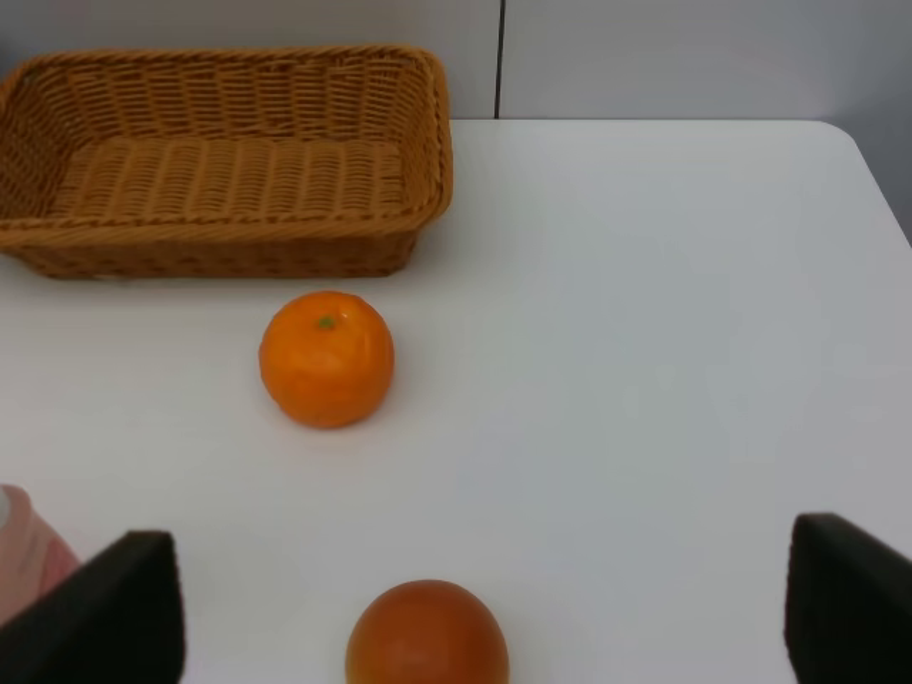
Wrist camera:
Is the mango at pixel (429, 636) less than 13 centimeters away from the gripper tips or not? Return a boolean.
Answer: false
